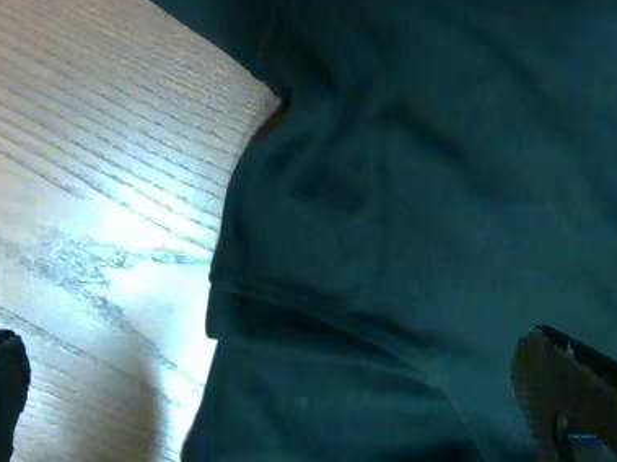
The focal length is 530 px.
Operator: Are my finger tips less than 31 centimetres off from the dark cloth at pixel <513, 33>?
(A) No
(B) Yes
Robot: (B) Yes
